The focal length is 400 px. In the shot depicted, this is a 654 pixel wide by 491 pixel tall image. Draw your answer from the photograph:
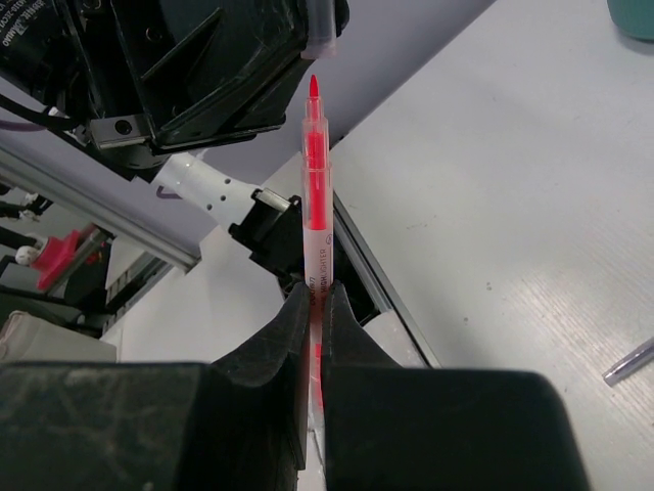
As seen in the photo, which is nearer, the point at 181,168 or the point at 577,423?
the point at 577,423

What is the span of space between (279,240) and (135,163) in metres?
0.187

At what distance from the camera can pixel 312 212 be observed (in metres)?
0.127

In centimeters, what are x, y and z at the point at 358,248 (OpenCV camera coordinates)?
(2.9, 0.7, 53.4)

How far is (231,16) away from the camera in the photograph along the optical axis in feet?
0.382

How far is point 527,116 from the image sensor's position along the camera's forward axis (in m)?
0.473

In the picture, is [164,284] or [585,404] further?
[164,284]

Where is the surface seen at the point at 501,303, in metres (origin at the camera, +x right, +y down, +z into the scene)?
(0.157, 0.058, 0.380)

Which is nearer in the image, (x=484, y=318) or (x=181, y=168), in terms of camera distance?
(x=484, y=318)

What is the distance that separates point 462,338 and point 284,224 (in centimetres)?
21.2

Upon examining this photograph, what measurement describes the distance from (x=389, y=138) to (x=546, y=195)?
0.874ft

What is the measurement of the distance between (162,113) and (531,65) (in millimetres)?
511

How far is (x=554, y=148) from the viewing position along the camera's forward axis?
0.429m

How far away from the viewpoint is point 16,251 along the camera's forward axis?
119.2 centimetres

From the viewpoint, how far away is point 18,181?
0.594m

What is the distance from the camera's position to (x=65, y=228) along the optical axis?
1.280 meters

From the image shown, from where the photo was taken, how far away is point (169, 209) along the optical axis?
0.724 metres

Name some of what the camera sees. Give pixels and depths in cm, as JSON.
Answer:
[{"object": "red pen", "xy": [316, 205], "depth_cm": 12.6}, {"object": "cap", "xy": [320, 27], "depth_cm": 10.0}]
